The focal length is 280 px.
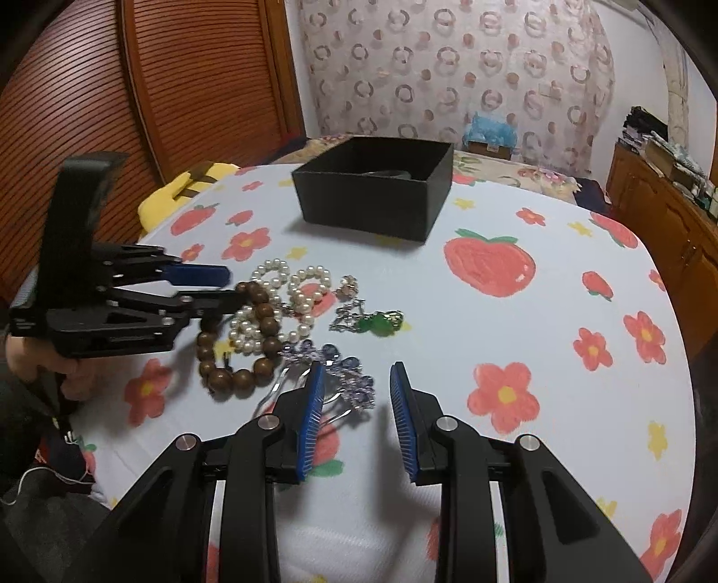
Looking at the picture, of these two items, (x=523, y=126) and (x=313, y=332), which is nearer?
(x=313, y=332)

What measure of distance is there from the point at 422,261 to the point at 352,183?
85 millimetres

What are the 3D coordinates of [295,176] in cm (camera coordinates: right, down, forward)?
(-5.7, -11.6, 23.1)

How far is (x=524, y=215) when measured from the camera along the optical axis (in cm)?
24.7

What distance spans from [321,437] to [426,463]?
3.20 inches

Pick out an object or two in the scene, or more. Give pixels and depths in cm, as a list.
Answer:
- hair comb (341,372): 14.8 cm

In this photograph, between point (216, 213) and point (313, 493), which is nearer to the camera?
point (313, 493)

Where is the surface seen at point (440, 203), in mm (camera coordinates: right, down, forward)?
(82, -98, 252)

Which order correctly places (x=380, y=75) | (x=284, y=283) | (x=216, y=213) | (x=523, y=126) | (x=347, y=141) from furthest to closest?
(x=380, y=75) → (x=523, y=126) → (x=216, y=213) → (x=347, y=141) → (x=284, y=283)

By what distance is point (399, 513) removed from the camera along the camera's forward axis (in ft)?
0.327

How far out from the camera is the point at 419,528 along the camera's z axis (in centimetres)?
9.3

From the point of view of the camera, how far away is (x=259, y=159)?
110.2 centimetres

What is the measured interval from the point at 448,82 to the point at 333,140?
3.379 feet

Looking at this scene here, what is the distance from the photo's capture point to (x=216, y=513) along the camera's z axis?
9.8 centimetres

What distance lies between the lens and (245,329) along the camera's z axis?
0.176 metres

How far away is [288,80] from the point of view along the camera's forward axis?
1591 mm

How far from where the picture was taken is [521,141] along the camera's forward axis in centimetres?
147.0

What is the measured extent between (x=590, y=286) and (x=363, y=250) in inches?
7.98
